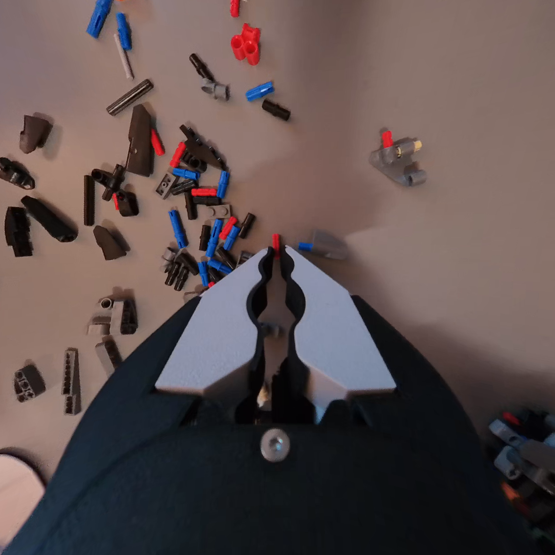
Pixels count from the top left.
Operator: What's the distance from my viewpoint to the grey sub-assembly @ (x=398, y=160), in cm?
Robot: about 14cm
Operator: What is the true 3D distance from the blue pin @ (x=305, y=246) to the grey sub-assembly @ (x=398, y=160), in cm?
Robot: about 7cm
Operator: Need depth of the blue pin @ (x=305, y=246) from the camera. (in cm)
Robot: about 15cm
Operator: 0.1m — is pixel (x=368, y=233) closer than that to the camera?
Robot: no
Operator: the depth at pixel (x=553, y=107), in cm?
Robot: about 13cm
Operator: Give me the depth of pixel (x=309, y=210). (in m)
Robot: about 0.15m
